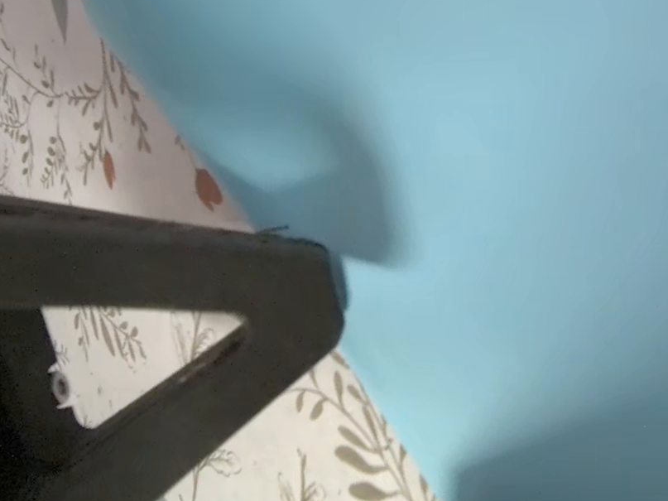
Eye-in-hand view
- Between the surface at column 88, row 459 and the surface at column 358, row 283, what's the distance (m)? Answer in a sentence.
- A straight line from the surface at column 88, row 459 to the surface at column 358, row 283 would be 0.049 m long.
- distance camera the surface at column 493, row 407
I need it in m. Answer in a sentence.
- The z-distance from the camera to the surface at column 493, row 407 is 0.089 m.
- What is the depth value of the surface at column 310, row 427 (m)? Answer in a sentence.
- The range from the camera to the surface at column 310, row 427 is 0.130 m.
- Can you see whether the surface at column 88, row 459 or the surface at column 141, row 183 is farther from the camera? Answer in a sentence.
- For the surface at column 88, row 459 versus the surface at column 141, row 183, the deeper object is the surface at column 141, row 183.
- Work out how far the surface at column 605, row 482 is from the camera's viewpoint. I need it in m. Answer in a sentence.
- The range from the camera to the surface at column 605, row 482 is 0.075 m.
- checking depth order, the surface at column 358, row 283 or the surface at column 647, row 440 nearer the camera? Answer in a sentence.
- Depth-wise, of the surface at column 358, row 283 and the surface at column 647, row 440, the nearer is the surface at column 647, row 440.
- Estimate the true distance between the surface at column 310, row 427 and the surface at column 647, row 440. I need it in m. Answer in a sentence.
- The direct distance between the surface at column 310, row 427 and the surface at column 647, row 440 works out to 0.078 m.
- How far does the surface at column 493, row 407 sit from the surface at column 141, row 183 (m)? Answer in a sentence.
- Taking depth into account, the surface at column 141, row 183 and the surface at column 493, row 407 are 0.125 m apart.
